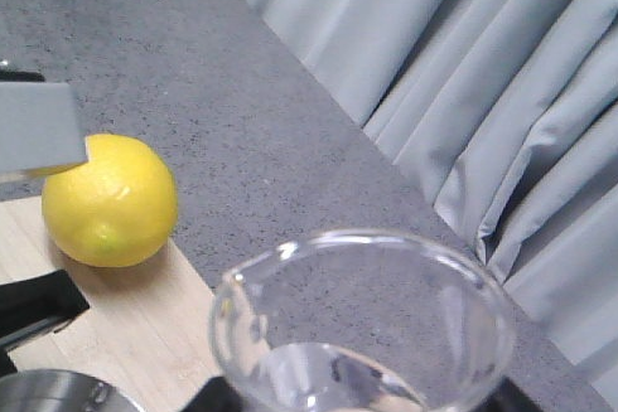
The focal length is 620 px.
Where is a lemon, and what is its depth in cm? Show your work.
Pixel: (109, 208)
Endpoints: (64, 252), (159, 157)
Apparent size = √((159 - 64)² + (252 - 157)²) = 134 px
Physical size ≈ 6.6 cm
Distance = focal length × physical size / apparent size = 620 × 6.6 / 134 = 30.5 cm
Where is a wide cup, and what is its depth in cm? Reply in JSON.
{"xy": [363, 342], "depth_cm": 12.7}
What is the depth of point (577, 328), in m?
0.617
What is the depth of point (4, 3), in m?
0.479
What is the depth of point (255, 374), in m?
0.113
